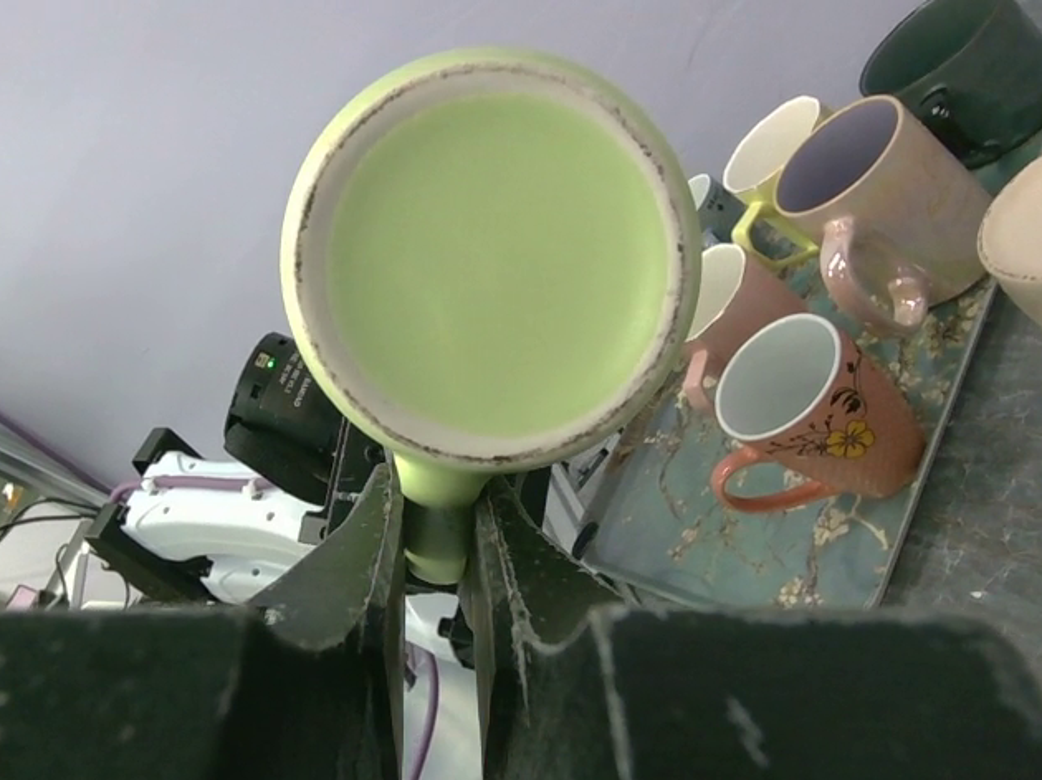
The breadth of the pink mug at <817, 417> is about 10 cm.
The width across the lime-green mug at <492, 247> works out to 6 cm.
Of the two, the pink mug at <817, 417> and the blossom-patterned teal tray, the farther is the blossom-patterned teal tray.
